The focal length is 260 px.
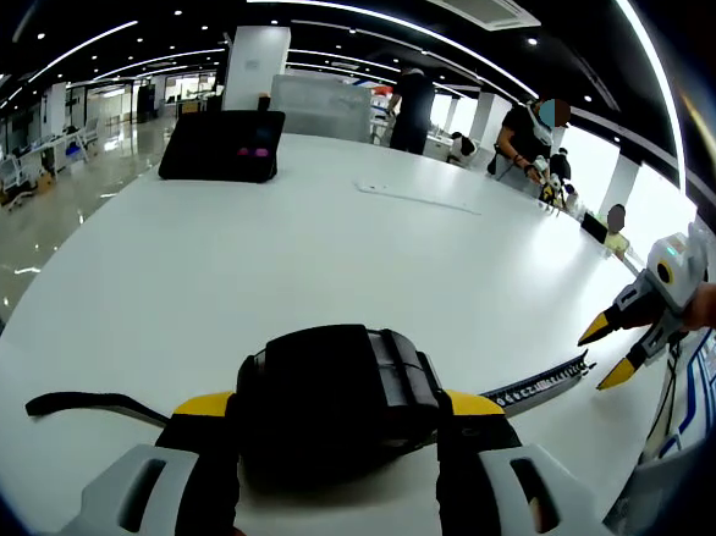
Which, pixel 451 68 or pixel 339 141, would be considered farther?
pixel 451 68

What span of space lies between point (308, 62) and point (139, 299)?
22.602ft

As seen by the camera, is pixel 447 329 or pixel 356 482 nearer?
pixel 356 482

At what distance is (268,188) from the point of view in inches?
15.41

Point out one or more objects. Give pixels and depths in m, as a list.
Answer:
- case (336,388): 0.072 m

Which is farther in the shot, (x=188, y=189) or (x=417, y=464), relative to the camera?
(x=188, y=189)

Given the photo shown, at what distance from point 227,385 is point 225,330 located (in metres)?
0.05

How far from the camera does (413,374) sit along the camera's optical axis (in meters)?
0.08

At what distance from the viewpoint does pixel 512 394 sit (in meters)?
0.16

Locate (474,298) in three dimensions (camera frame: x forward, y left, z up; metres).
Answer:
(0.271, -0.132, -0.034)

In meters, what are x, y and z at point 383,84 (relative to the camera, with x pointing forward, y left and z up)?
(5.157, -0.658, 4.488)

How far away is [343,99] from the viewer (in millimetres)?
985

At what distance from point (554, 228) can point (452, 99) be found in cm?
609.4

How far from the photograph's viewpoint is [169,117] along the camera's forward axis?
3.58 meters

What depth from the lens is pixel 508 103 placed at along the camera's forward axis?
4096 millimetres

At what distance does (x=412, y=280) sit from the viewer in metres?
0.27

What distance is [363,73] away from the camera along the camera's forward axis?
197.87 inches

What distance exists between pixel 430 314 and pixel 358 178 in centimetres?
38.1
